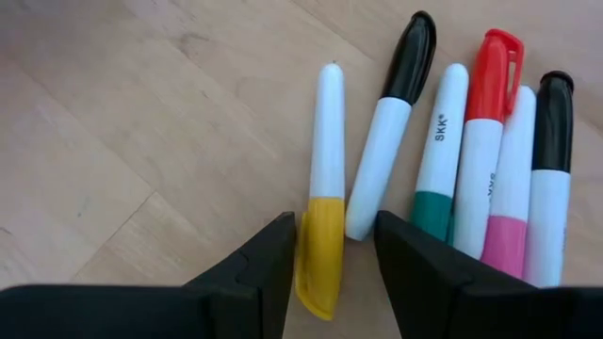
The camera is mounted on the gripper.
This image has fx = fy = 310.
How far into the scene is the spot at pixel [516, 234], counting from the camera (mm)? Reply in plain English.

The distance between the lens and the spot at pixel [516, 234] is 93 mm.

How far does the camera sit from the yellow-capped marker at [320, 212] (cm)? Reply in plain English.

Measured from the camera, the yellow-capped marker at [320, 212] is 9.6 cm away.

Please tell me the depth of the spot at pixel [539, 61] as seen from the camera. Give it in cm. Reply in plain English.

From where the picture was taken, the spot at pixel [539, 61] is about 11.1 cm away.

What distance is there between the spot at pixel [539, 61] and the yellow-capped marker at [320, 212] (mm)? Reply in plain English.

Straight-line distance, the spot at pixel [539, 61] to the yellow-capped marker at [320, 212]: 98 mm.

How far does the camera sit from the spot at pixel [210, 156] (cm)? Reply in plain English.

Along the camera's viewing axis, the spot at pixel [210, 156] is 10.7 cm out.

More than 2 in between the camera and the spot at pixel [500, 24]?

Yes.

